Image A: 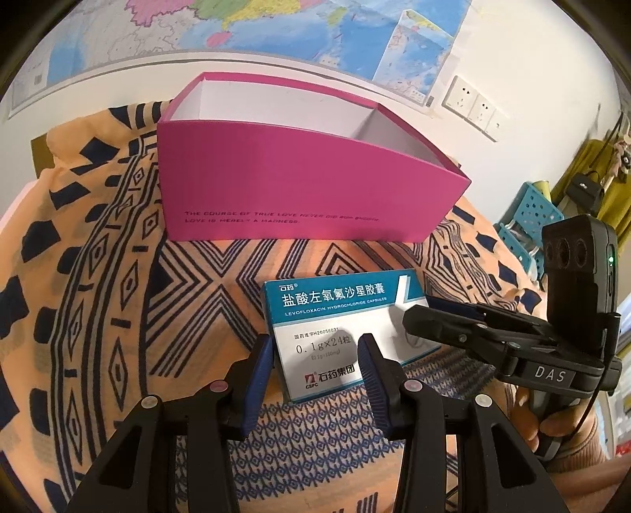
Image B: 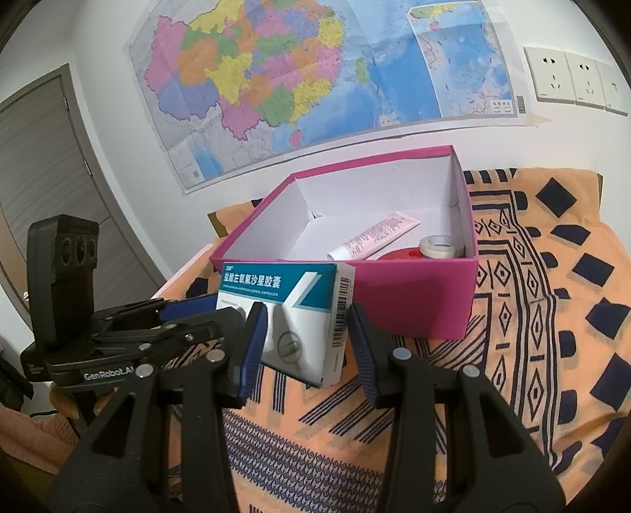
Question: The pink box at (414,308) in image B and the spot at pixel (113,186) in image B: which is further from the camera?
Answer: the spot at pixel (113,186) in image B

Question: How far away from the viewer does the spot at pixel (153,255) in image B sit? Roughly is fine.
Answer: roughly 1.28 metres

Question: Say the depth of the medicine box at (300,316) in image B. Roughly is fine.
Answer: roughly 0.12 metres

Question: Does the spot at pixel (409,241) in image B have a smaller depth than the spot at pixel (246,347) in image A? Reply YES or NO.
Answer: NO

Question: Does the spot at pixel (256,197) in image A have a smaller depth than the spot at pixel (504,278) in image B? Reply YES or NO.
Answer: YES

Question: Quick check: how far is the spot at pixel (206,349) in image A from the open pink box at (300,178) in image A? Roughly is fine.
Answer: roughly 0.13 metres

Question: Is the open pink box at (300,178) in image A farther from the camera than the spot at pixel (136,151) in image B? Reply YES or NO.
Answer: NO

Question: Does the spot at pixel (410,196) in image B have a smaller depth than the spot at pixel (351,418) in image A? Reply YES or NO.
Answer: NO

